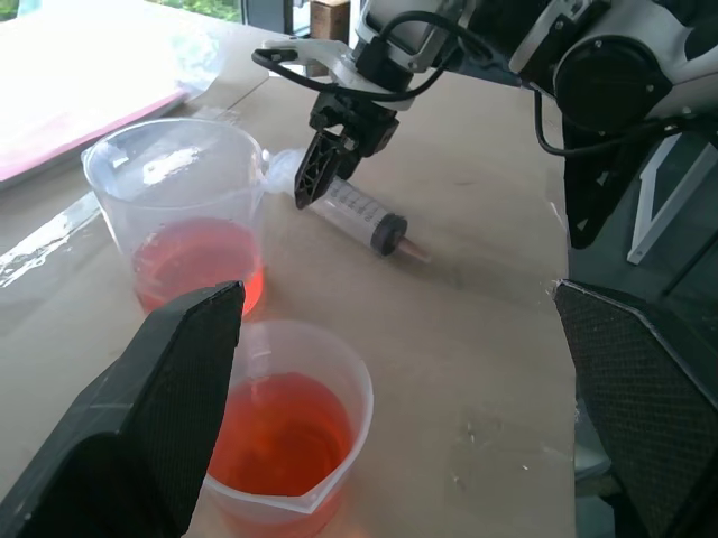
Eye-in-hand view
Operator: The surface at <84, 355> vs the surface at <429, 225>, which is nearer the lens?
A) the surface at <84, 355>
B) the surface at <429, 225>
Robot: A
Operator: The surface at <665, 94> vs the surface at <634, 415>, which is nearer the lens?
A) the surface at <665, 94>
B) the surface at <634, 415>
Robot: B
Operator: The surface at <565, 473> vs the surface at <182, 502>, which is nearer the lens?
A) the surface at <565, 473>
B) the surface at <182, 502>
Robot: B
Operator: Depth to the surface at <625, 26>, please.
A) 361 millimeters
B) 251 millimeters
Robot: B
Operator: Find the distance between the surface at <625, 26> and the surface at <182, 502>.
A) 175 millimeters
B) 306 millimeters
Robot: B
